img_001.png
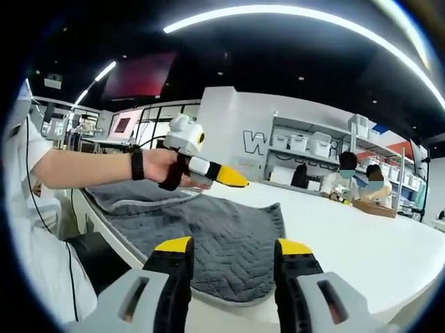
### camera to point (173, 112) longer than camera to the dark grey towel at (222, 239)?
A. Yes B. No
A. Yes

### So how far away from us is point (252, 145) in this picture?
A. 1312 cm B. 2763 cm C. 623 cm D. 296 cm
D. 296 cm

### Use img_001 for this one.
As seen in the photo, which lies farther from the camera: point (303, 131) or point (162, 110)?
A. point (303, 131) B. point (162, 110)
B. point (162, 110)

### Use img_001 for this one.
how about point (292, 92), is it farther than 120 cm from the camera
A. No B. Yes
B. Yes

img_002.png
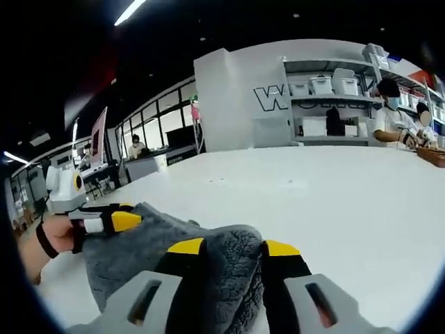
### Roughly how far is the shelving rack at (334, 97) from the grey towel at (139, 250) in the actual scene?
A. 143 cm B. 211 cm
B. 211 cm

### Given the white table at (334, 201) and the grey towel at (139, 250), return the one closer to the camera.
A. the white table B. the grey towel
B. the grey towel

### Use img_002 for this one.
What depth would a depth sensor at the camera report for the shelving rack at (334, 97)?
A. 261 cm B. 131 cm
B. 131 cm

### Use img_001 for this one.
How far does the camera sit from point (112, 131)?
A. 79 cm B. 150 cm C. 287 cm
A. 79 cm

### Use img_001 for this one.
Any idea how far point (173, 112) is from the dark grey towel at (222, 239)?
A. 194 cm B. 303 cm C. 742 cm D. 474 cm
D. 474 cm

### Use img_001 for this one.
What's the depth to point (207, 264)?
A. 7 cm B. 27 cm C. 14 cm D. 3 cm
C. 14 cm

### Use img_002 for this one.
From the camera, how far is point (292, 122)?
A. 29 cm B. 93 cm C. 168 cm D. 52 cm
C. 168 cm

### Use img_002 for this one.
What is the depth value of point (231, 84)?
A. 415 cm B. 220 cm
B. 220 cm

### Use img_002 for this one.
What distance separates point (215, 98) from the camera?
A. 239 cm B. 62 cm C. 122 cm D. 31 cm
A. 239 cm

